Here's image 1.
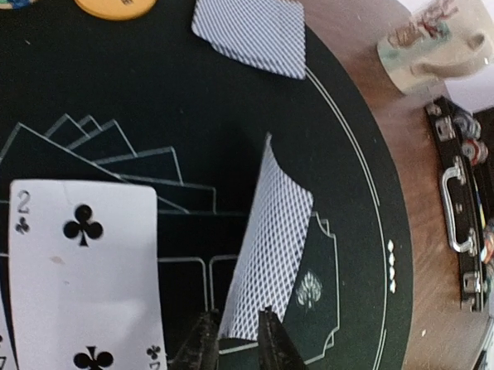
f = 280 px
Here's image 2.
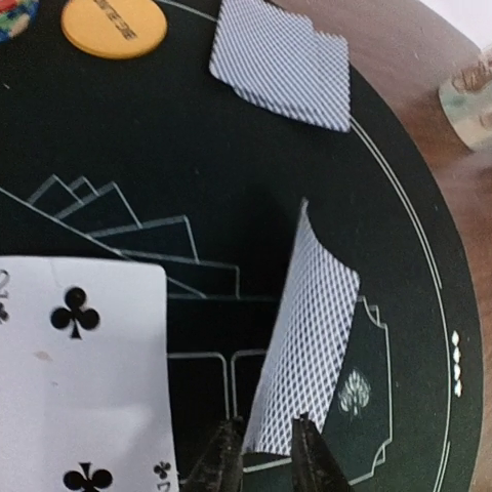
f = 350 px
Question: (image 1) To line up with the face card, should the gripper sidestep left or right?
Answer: left

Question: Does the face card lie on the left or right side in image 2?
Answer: left

